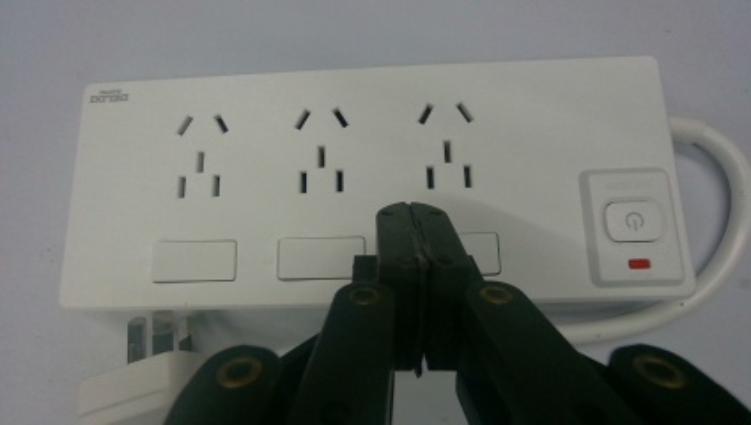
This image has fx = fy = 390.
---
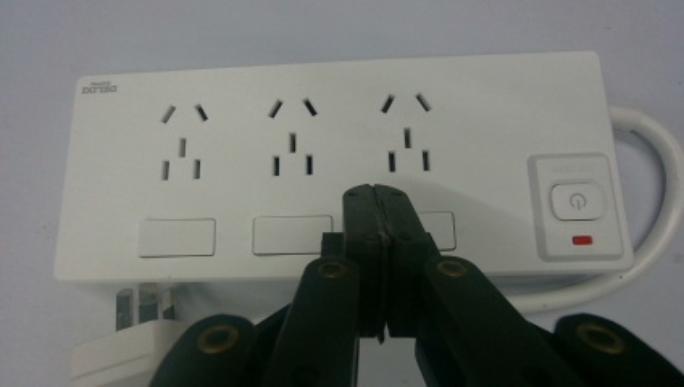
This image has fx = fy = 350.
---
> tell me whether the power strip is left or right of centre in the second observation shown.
left
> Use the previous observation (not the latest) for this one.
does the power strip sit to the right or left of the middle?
left
